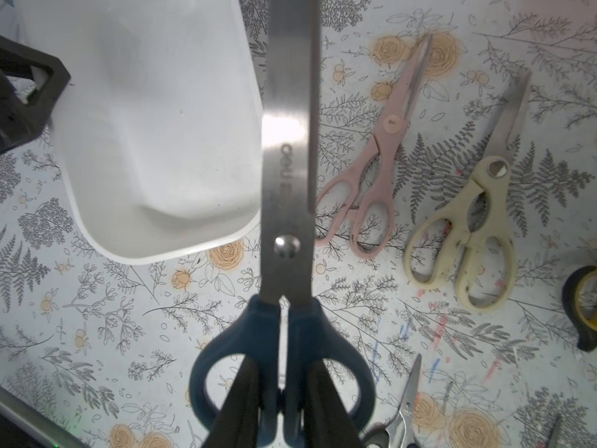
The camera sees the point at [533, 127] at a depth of 23.5 cm.
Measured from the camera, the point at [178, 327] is 24.8 cm away.
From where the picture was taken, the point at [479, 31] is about 24.5 cm away.
